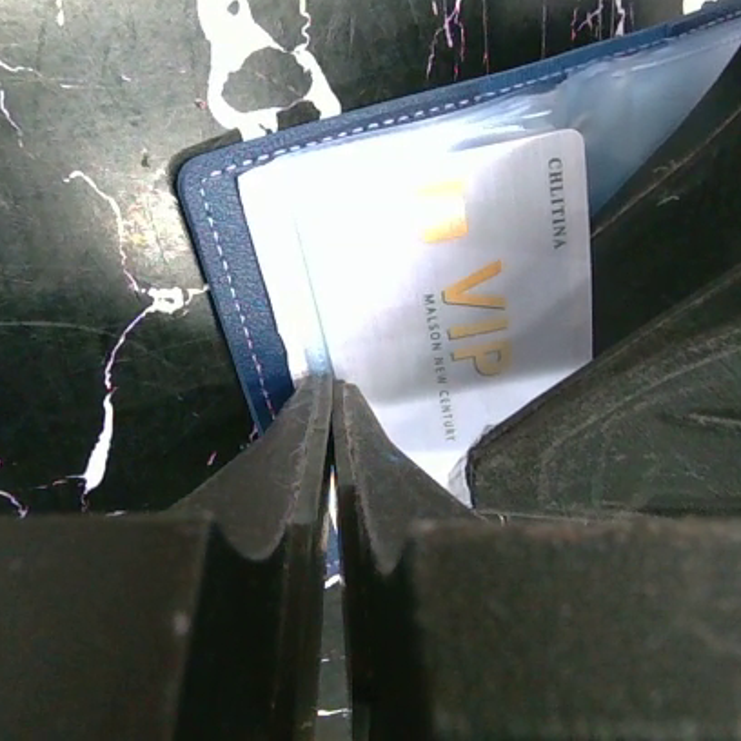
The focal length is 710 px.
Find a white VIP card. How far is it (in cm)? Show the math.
Position in the image: (431, 269)
Endpoints: (276, 321), (588, 299)
Size in the image = sqrt((588 - 276)^2 + (321 - 299)^2) = 313 px
True size: about 6.3 cm
Distance from the camera = focal length * true size / size in the image = 710 * 6.3 / 313 = 14.3 cm
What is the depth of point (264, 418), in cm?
14.7
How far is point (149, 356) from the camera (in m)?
0.13
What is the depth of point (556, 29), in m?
0.16
